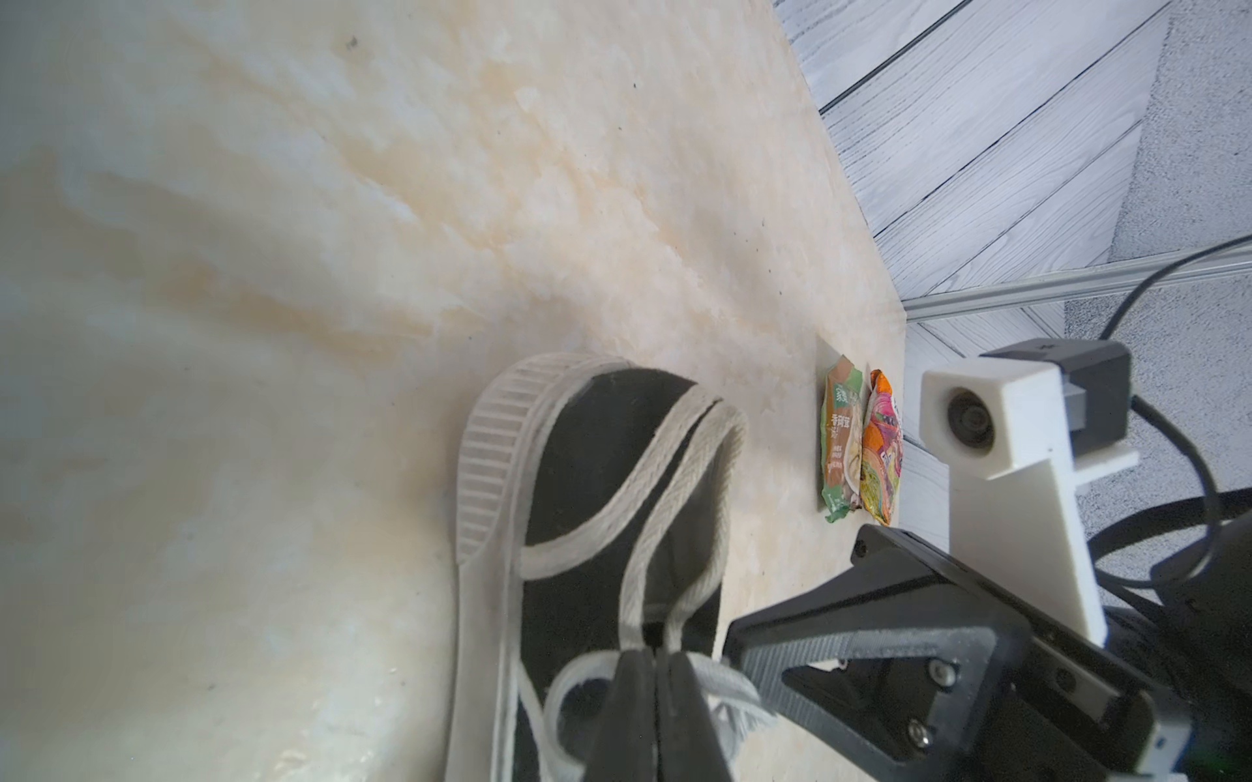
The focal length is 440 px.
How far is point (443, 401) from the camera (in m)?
0.14
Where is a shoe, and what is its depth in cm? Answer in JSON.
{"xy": [589, 503], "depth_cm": 11.9}
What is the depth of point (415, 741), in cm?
13.6
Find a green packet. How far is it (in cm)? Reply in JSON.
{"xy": [841, 395], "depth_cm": 42.8}
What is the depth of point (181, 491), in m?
0.10
